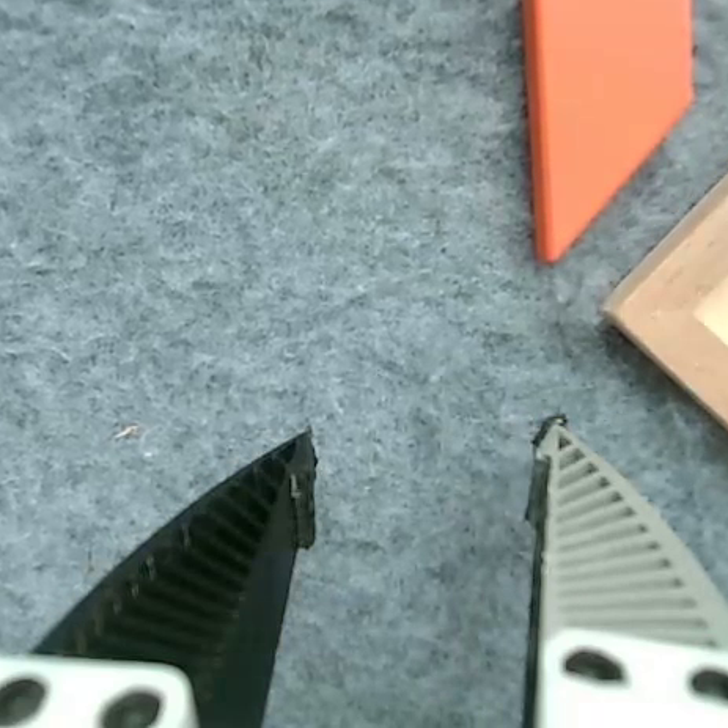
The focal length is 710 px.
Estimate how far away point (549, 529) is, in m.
0.092
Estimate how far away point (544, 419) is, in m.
0.136
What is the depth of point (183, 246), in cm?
13.4
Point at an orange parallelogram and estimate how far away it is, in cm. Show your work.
Position in the image: (606, 35)
Opposite edges: (530, 118), (679, 115)
Size in the image = sqrt((679 - 530)^2 + (118 - 115)^2) = 149 px
Actual size ≈ 2.4 cm
Distance from the camera = focal length * actual size / size in the image = 710 * 2.4 / 149 = 11.4 cm
